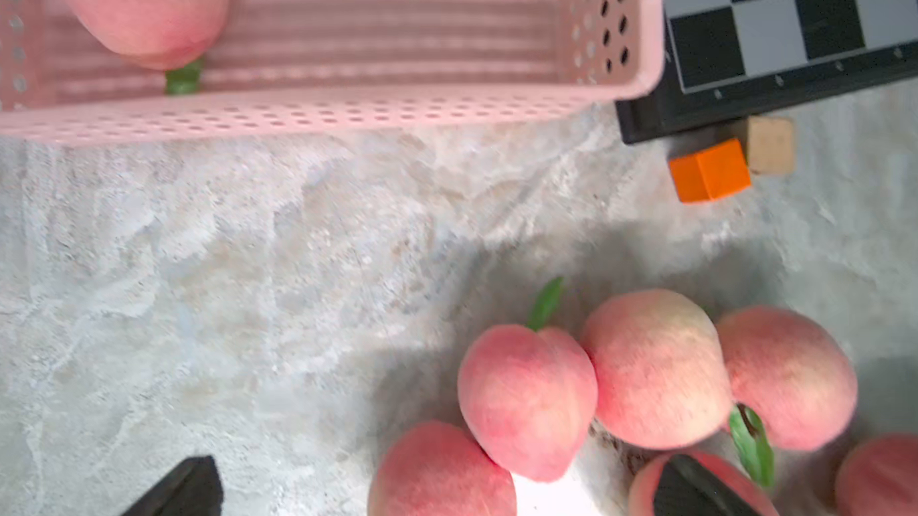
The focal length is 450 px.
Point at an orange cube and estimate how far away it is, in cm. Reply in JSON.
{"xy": [710, 175], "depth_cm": 27.5}
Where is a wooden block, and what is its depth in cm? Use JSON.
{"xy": [769, 133], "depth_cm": 27.6}
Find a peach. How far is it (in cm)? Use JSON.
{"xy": [443, 498], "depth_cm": 22.1}
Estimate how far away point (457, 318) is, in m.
0.289
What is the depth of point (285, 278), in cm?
28.2
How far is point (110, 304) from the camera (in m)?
0.271
